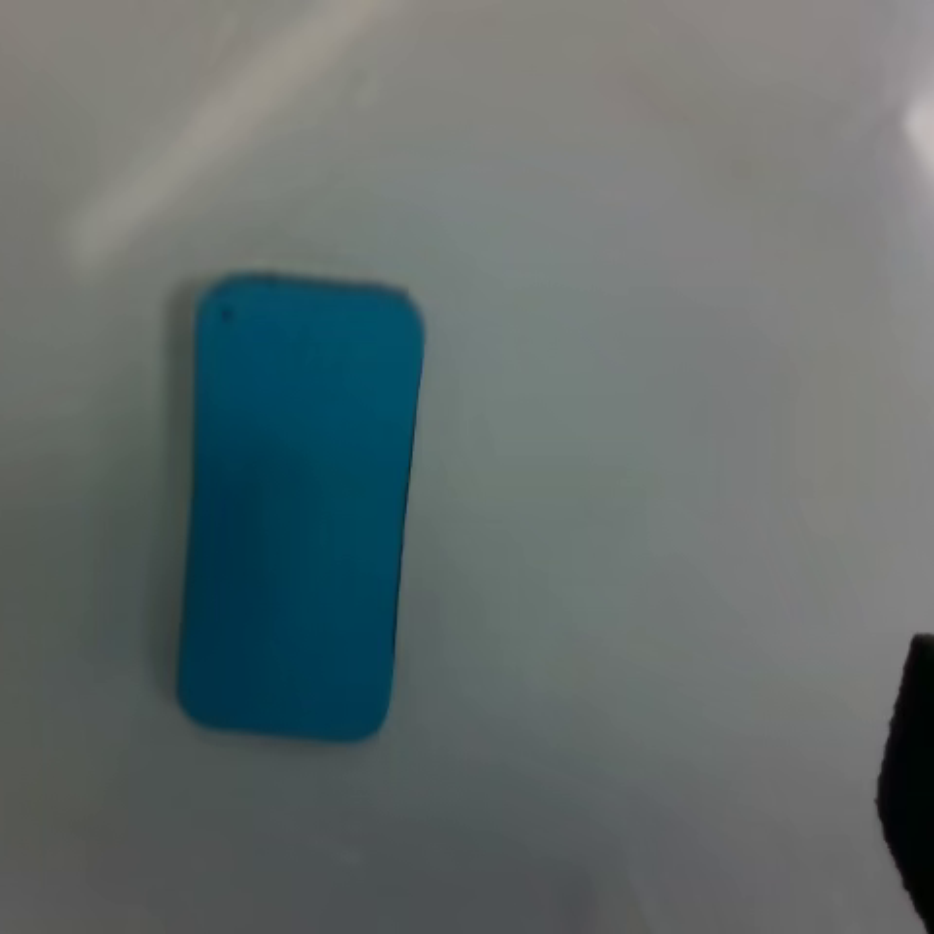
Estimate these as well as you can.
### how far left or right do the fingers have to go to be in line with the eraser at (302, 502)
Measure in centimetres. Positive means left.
1.9

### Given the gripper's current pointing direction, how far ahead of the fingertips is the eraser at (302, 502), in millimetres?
132

